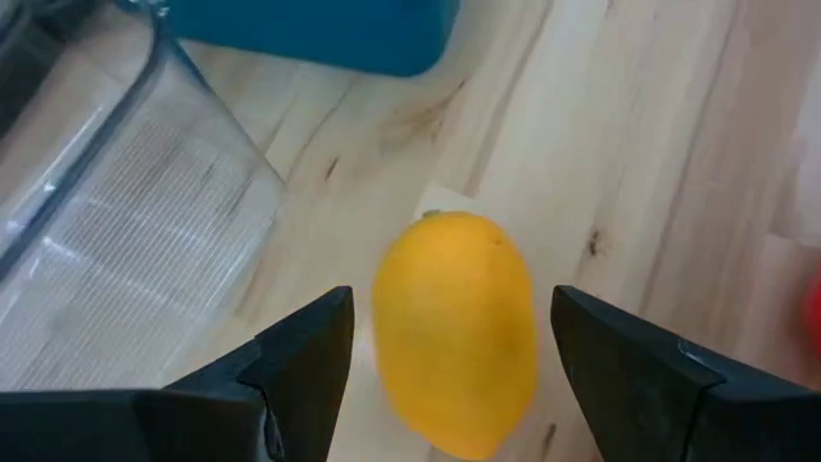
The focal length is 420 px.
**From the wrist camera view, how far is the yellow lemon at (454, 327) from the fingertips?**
0.3 in.

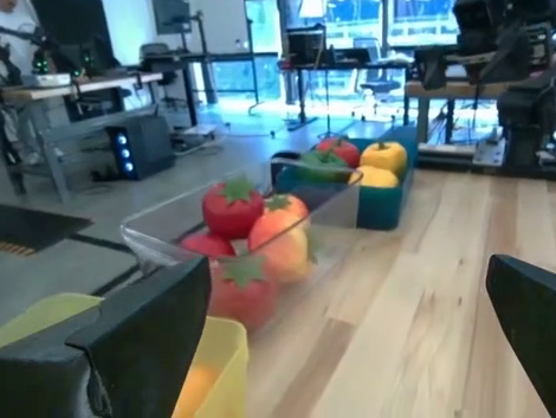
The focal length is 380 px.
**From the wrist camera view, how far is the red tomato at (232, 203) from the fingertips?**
12.4 in.

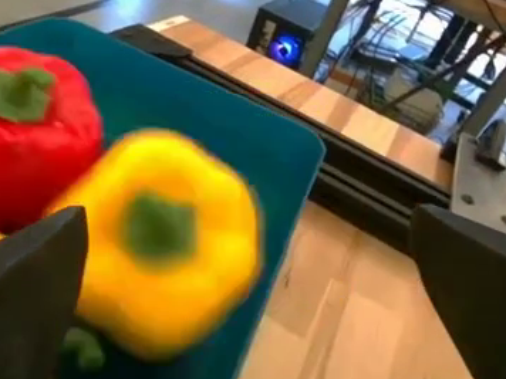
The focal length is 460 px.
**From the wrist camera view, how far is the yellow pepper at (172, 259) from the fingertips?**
1.9 in.

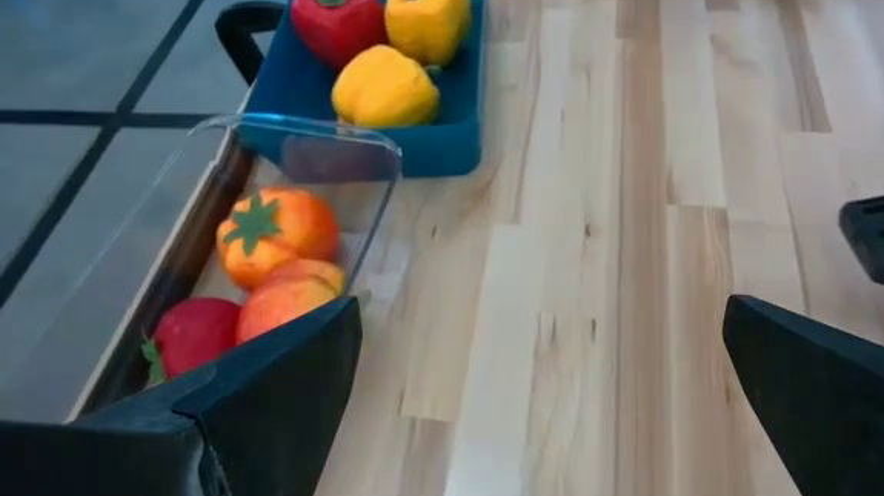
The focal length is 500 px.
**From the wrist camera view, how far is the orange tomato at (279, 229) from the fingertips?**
10.4 in.

